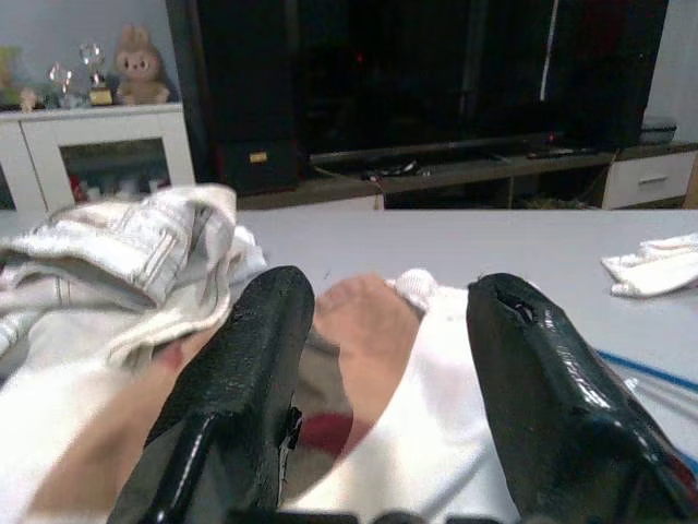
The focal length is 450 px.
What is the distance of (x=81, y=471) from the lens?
131 mm

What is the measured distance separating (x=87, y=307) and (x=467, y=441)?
1.014 feet

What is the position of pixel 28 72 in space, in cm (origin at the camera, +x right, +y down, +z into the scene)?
(-86.0, -50.4, 117.5)

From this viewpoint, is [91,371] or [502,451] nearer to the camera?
[502,451]

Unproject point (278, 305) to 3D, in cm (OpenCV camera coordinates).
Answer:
(-1.3, 0.8, 8.0)

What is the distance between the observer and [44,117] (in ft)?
3.29

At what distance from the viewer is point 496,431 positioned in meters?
0.09

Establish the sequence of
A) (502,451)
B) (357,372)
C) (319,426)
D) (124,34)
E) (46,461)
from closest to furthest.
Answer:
(502,451) → (46,461) → (319,426) → (357,372) → (124,34)

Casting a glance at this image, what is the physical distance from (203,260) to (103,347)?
4.37 inches

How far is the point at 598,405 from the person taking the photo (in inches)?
2.32

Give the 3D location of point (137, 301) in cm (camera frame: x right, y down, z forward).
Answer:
(-16.5, 3.2, 34.2)

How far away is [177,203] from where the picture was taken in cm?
36.9

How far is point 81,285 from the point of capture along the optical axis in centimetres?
34.4

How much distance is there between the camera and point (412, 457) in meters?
0.17

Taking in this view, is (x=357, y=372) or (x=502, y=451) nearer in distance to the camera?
(x=502, y=451)

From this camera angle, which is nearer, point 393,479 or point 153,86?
point 393,479

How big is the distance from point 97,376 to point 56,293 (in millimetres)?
208

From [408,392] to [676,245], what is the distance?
40.2 centimetres

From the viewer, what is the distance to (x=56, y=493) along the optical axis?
126 millimetres

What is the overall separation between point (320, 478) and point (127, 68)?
1404 mm

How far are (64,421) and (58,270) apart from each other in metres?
0.23

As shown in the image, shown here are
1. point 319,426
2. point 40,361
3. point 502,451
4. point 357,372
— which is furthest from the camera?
point 40,361

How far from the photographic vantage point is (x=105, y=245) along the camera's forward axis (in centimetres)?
32.9
